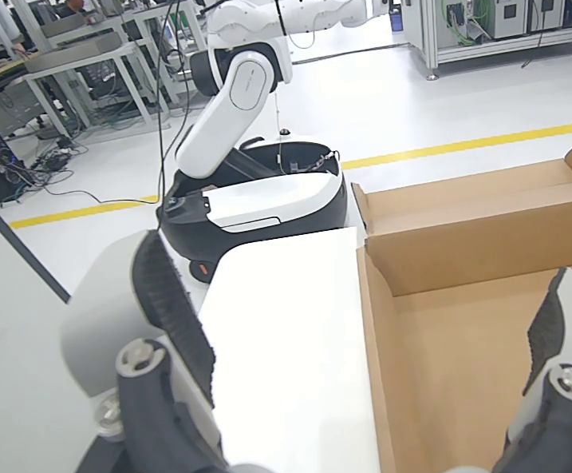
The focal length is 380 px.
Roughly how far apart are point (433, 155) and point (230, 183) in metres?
1.09

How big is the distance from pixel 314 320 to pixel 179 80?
3.95m

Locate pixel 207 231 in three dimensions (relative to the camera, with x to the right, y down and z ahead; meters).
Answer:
(-0.273, -0.017, 1.423)

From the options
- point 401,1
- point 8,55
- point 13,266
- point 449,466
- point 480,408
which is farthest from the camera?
point 8,55

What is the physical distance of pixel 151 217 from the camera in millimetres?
2234

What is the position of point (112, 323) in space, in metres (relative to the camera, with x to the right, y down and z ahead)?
(-0.039, 0.020, 0.093)

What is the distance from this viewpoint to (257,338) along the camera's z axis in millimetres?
375

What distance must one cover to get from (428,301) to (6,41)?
4476mm

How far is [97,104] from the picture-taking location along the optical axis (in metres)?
4.15

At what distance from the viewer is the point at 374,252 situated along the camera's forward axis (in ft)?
1.13

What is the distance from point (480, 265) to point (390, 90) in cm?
271.6

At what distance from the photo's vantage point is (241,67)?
123.6 cm

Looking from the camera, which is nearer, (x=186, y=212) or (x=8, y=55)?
(x=186, y=212)

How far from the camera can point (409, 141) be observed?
2.11 meters

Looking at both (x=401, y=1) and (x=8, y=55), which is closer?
(x=401, y=1)

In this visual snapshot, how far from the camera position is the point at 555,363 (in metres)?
0.08

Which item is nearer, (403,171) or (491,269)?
(491,269)

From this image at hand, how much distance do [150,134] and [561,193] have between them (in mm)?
3362

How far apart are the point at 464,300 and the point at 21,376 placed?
1.576 feet

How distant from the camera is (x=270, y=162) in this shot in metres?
1.69

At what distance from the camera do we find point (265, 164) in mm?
1691

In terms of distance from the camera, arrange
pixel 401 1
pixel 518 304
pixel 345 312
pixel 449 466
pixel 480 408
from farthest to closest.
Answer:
pixel 401 1 > pixel 345 312 > pixel 518 304 > pixel 480 408 > pixel 449 466

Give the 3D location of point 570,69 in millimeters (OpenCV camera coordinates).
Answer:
(1931, -1166, 2314)
